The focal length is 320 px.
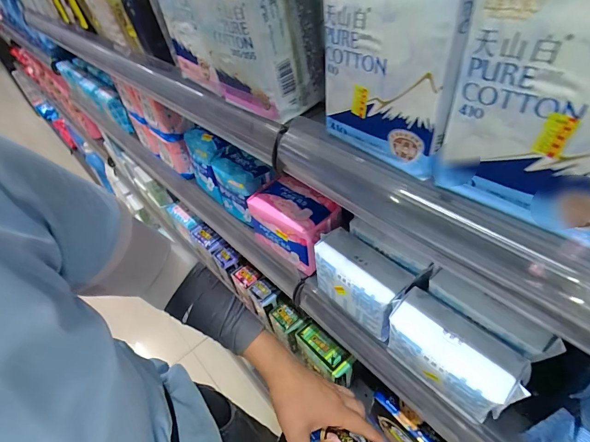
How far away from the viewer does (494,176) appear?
0.605 ft

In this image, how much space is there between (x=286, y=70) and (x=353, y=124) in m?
0.087

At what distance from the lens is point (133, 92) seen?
2.016 feet

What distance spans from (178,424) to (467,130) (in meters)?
0.373

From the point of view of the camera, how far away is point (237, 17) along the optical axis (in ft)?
0.809

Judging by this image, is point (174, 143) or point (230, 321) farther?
point (174, 143)

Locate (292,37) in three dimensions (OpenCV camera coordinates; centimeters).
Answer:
(-0.2, -15.6, 27.3)

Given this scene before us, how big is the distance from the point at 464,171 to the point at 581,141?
0.057 m

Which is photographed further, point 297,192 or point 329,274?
point 297,192

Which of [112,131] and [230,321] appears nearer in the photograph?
[230,321]

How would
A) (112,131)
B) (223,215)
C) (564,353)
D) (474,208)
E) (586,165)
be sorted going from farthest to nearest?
(112,131)
(223,215)
(564,353)
(474,208)
(586,165)

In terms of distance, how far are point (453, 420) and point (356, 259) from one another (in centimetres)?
19.2

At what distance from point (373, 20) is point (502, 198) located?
130mm

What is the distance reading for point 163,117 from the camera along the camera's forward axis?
1.904 feet

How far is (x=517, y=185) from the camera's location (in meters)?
0.179

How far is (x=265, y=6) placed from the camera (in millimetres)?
246

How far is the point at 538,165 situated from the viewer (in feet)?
0.533

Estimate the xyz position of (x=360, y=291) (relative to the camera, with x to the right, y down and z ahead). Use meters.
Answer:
(0.071, 0.076, 0.347)

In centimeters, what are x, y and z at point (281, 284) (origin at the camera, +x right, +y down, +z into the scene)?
(-2.0, 9.8, 49.3)

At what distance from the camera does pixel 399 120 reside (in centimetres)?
21.2

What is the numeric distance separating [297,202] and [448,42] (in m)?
0.297

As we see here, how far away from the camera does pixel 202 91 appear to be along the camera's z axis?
39.0cm

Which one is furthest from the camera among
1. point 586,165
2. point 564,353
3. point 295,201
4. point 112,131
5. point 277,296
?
point 112,131
